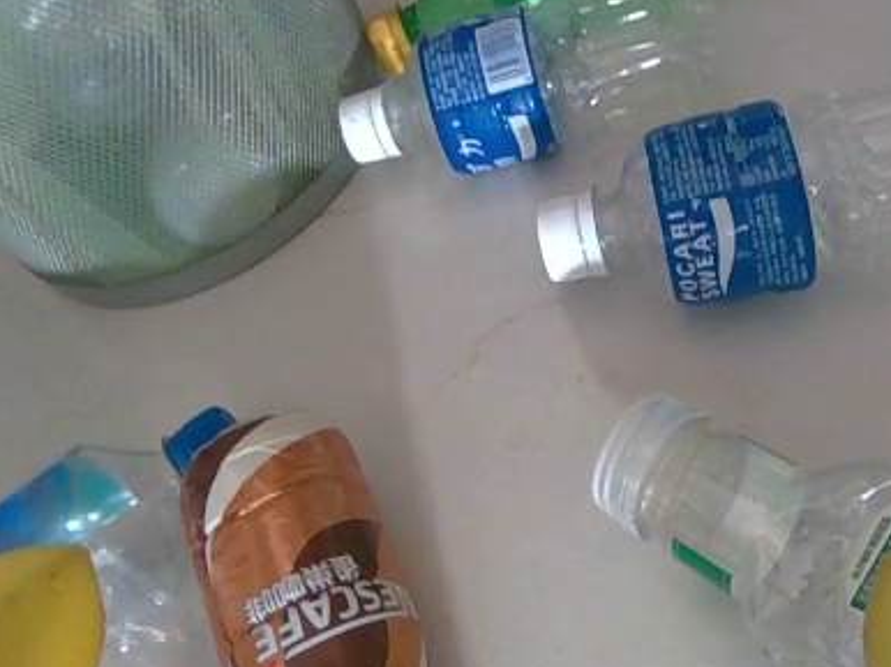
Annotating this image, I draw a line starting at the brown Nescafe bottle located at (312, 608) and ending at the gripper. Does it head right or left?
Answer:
Right
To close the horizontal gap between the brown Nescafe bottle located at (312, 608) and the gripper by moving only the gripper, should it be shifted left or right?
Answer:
Left
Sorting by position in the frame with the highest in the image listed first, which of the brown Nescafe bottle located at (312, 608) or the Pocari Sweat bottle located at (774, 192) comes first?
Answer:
The Pocari Sweat bottle
